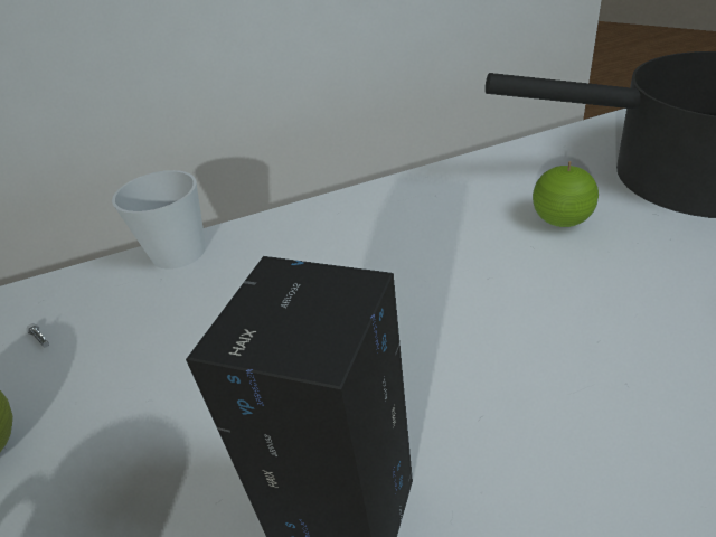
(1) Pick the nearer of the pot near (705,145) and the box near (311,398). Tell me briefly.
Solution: The box.
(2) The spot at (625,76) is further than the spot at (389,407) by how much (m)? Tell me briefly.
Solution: 2.195 meters farther.
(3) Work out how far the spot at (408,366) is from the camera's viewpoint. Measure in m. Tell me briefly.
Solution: Roughly 0.472 meters from the viewpoint.
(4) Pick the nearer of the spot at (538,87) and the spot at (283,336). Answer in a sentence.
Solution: Pretty sure it's the spot at (283,336).
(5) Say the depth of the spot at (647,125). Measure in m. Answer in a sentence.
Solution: Its depth is about 0.585 meters.
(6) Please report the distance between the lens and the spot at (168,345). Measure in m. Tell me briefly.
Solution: Looks like 0.527 meters.
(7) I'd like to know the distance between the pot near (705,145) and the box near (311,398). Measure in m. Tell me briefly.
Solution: Looks like 0.517 meters.
